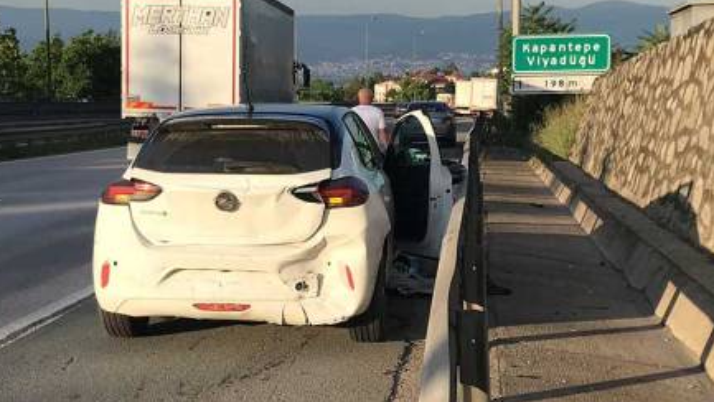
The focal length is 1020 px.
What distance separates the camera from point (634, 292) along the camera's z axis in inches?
341

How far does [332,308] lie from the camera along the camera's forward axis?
20.3 feet

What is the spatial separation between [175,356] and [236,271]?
29.4 inches

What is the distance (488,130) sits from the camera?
33.3 metres

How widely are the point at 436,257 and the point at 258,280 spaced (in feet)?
9.58

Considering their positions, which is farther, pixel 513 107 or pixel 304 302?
pixel 513 107

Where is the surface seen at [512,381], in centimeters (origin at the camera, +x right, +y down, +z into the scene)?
(89, 104, 587)

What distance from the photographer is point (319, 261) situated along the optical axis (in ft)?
20.3

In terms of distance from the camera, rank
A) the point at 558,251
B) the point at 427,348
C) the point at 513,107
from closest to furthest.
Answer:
the point at 427,348 < the point at 558,251 < the point at 513,107

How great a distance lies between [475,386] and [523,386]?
2.26 meters

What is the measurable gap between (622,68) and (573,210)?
6831mm

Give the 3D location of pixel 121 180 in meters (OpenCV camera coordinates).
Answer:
(-1.52, -0.13, 6.53)

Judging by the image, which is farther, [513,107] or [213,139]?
[513,107]

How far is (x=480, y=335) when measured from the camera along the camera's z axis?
385cm

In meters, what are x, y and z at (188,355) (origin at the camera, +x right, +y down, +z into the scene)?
(-1.07, 0.98, 6.48)

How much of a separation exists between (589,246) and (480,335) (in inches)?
311

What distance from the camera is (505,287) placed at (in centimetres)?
874

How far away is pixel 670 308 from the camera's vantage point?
24.2ft

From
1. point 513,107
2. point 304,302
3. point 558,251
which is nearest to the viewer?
point 304,302

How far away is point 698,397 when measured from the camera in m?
5.58

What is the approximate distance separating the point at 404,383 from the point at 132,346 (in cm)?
190

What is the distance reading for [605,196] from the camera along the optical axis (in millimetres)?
13939

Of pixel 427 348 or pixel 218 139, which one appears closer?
pixel 427 348
